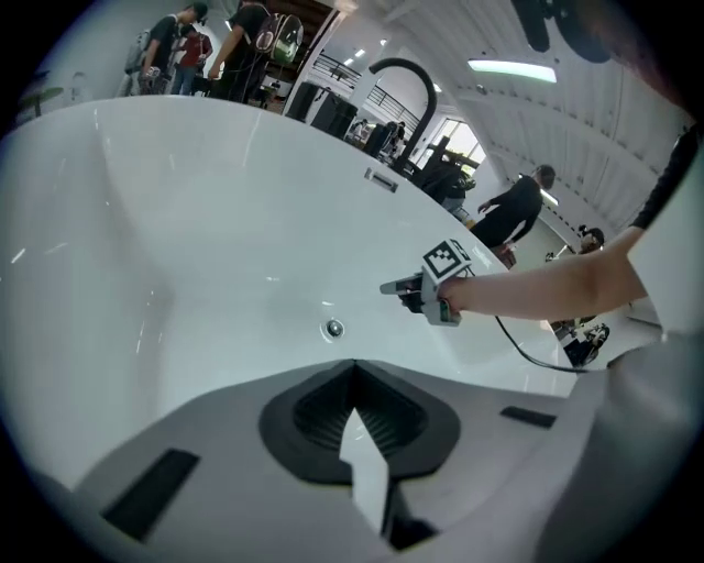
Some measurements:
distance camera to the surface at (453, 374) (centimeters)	59.0
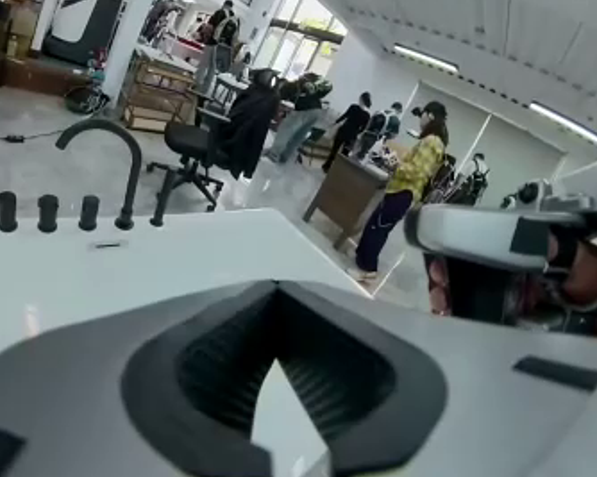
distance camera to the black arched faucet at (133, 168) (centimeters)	55.2
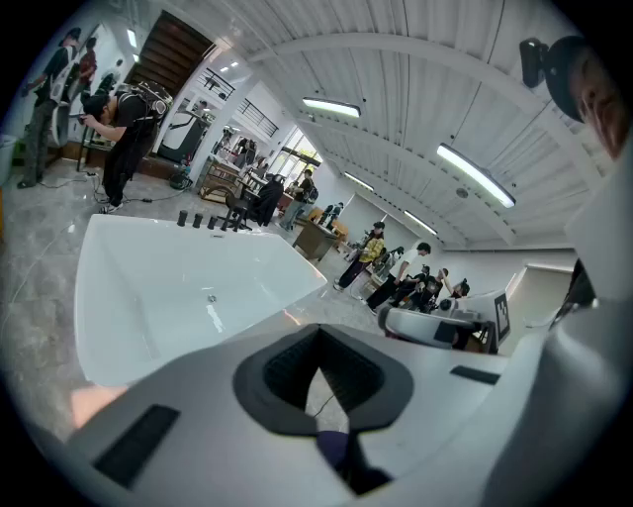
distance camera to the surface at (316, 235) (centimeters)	262.1
